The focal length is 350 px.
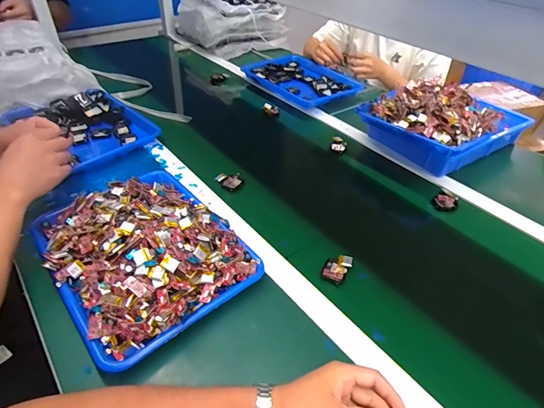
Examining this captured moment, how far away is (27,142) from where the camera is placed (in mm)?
522

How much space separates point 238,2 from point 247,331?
114.0 centimetres

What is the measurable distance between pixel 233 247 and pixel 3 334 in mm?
420

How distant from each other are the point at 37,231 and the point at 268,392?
45.5cm

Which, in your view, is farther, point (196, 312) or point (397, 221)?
point (397, 221)

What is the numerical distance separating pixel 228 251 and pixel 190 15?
111.0 cm

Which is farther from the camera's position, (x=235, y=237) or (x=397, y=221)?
(x=397, y=221)

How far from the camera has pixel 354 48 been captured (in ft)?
3.970

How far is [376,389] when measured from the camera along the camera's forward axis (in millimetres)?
366

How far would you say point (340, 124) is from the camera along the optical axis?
3.055 feet

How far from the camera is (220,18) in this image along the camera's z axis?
1168mm

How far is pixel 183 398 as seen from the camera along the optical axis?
0.354 meters

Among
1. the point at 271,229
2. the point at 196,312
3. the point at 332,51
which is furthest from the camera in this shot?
the point at 332,51

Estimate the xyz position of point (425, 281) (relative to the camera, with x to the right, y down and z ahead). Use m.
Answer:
(0.353, 0.178, 0.810)

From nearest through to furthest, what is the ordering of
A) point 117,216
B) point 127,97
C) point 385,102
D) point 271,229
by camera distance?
point 117,216 < point 271,229 < point 385,102 < point 127,97

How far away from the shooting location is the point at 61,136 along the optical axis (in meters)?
0.595

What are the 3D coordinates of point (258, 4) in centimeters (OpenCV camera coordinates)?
(-4.7, -69.1, 121.8)

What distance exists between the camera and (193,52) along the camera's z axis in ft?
4.390

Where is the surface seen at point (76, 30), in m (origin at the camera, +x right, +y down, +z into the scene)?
(-0.901, -0.798, 1.624)

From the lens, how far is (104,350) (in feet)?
1.415

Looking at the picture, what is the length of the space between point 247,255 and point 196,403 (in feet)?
0.719

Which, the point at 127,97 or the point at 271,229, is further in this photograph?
the point at 127,97

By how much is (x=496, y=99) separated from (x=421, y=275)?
6.018ft
